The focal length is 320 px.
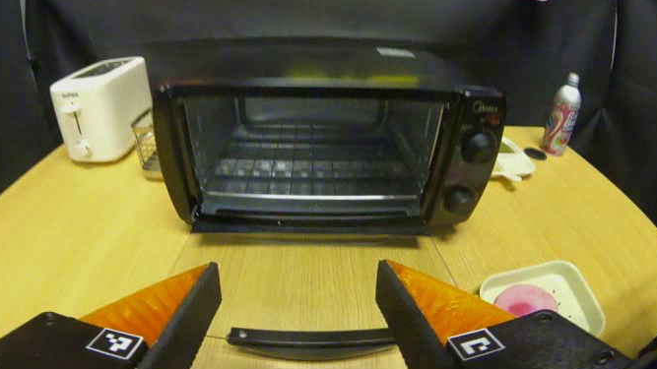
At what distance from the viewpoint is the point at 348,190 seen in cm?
35.5

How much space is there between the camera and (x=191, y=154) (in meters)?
0.280

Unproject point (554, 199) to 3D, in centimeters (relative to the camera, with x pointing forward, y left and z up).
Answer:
(38.6, -34.0, -4.0)

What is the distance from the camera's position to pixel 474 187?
296mm

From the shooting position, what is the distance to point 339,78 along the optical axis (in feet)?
0.791

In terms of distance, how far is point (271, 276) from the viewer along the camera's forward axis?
28.9 centimetres

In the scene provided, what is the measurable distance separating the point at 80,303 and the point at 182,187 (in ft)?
0.595

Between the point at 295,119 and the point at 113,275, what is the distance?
351 millimetres

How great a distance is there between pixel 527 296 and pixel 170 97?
1.299ft

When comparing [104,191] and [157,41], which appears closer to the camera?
[104,191]

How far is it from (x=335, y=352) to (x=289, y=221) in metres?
0.158

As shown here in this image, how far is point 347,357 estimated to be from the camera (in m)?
0.218

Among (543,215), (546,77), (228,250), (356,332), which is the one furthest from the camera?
(546,77)

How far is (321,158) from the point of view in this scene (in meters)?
0.409

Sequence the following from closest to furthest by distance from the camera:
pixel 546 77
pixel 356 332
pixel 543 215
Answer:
pixel 356 332 < pixel 543 215 < pixel 546 77

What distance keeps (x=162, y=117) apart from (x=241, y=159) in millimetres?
153

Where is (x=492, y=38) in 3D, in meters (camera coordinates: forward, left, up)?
(0.596, -0.402, 0.372)

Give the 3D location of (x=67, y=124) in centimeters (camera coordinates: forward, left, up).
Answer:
(35.1, 40.0, 8.7)

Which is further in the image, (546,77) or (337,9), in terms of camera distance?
(546,77)

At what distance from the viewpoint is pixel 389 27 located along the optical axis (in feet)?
1.893

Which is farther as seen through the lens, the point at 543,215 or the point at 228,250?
the point at 543,215

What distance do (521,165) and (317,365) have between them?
43.4 centimetres

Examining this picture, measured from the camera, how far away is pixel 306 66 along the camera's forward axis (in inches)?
10.89
